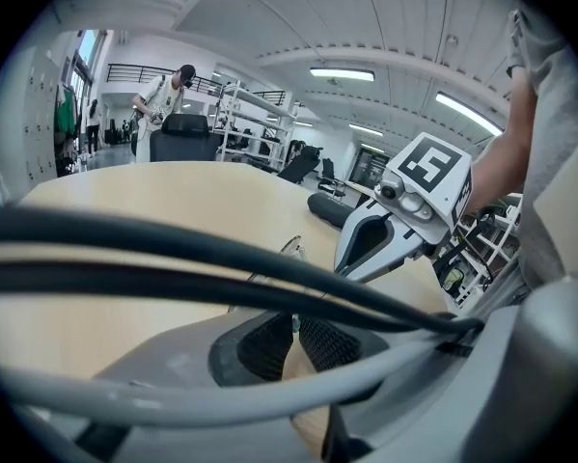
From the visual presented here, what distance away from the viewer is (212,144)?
0.952 metres

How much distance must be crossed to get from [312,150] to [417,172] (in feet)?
5.187

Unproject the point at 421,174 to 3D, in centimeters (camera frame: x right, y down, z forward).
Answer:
(13.3, -5.8, 11.0)

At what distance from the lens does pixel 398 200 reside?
5.45 inches

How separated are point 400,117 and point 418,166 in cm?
468.2

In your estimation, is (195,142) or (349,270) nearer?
(349,270)

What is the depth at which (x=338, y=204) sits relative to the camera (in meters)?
0.335

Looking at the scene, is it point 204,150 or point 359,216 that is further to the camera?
point 204,150

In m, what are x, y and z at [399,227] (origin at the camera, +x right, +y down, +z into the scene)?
(0.125, -0.005, 0.140)

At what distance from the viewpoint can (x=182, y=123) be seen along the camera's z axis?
2.515 feet

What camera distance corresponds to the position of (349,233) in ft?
0.588

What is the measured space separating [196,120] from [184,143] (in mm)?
192

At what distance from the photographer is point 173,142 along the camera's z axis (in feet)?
2.569

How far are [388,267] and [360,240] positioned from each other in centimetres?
5.5

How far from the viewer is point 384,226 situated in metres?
0.171

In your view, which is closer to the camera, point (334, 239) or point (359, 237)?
point (359, 237)

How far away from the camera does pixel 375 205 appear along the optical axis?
0.168 metres
